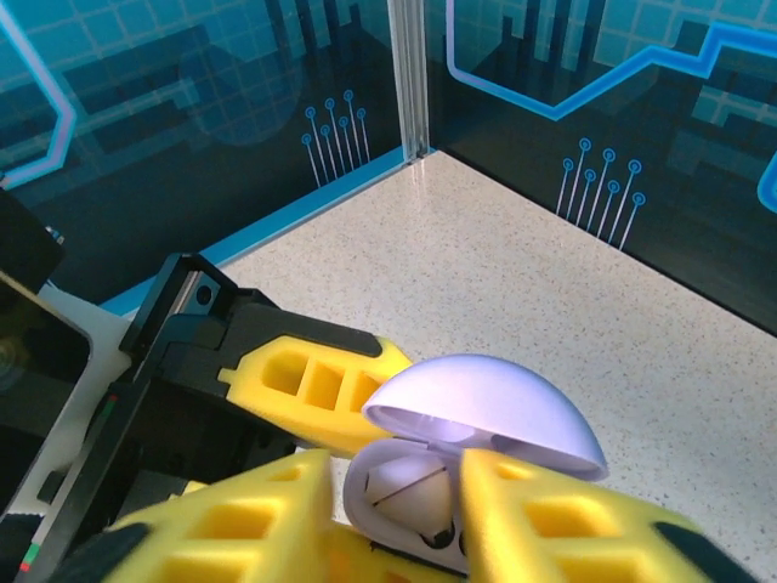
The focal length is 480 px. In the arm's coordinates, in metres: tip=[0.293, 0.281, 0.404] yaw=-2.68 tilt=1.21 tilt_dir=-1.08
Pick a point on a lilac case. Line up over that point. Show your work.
Lilac case: pixel (510, 407)
Going straight down, the gripper lands at: (397, 474)
Offset right in the image ≈ 0.022 m
Offset up in the image ≈ 0.006 m
Image right, in the arm's axes = (cos(yaw), sin(yaw)) = (cos(-2.68), sin(-2.68)) = (-0.895, -0.445)
Image up, in the arm's axes = (-sin(yaw), cos(yaw)) = (0.445, -0.895)
Move = offset right * image right + offset up * image up = 0.022 * (-0.895, -0.445) + 0.006 * (0.445, -0.895) = (-0.017, -0.015) m
New position = tip + move = (0.293, 0.281) + (-0.017, -0.015) = (0.276, 0.266) m
Distance to move = sqrt((-0.017)^2 + (-0.015)^2) = 0.023 m
Lined up before the move (within 0.02 m)? 0.023 >= 0.02, so no
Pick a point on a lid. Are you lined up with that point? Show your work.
Lid: pixel (486, 407)
Going straight down, the gripper lands at: (397, 474)
Offset right in the image ≈ 0.017 m
Offset up in the image ≈ 0.005 m
Image right, in the arm's axes = (cos(yaw), sin(yaw)) = (cos(-2.68), sin(-2.68)) = (-0.895, -0.445)
Image up, in the arm's axes = (-sin(yaw), cos(yaw)) = (0.445, -0.895)
Move = offset right * image right + offset up * image up = 0.017 * (-0.895, -0.445) + 0.005 * (0.445, -0.895) = (-0.013, -0.012) m
New position = tip + move = (0.293, 0.281) + (-0.013, -0.012) = (0.280, 0.269) m
Distance to move = sqrt((-0.013)^2 + (-0.012)^2) = 0.018 m
Lined up (within 0.02 m)? 0.018 < 0.02, so yes
